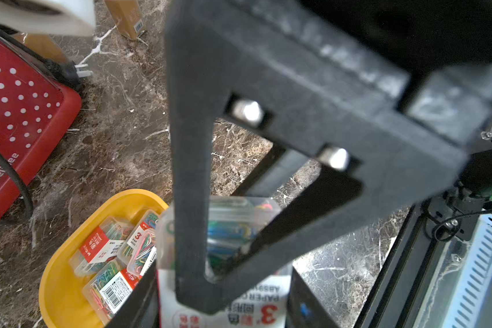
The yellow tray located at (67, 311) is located 244 mm from the end effector's fingertips.
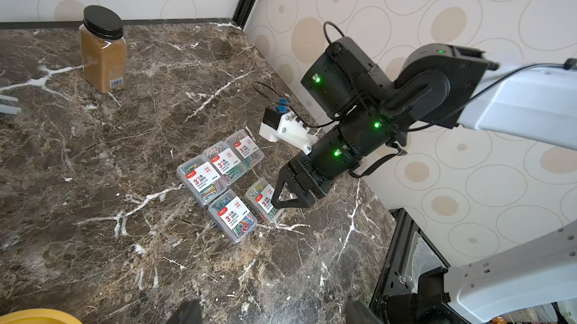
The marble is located 295 mm from the end effector's fingertips.
